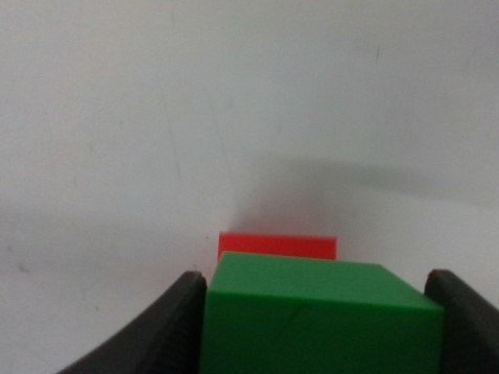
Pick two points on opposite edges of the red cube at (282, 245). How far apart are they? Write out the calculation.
Real span ~ 6.0 cm
Opposite edges: (218, 246), (336, 245)
Apparent span = sqrt((336 - 218)**2 + (246 - 245)**2) = 118 px
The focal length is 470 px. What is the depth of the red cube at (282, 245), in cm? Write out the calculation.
Distance from the camera = focal length * real span / apparent span = 470 * 6.0 / 118 = 23.9 cm
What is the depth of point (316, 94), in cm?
25.4
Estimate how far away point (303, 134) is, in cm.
25.1
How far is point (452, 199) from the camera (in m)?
0.257
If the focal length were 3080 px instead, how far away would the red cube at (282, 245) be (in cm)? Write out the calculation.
Distance from the camera = focal length * real span / apparent span = 3080 * 6.0 / 118 = 156.6 cm
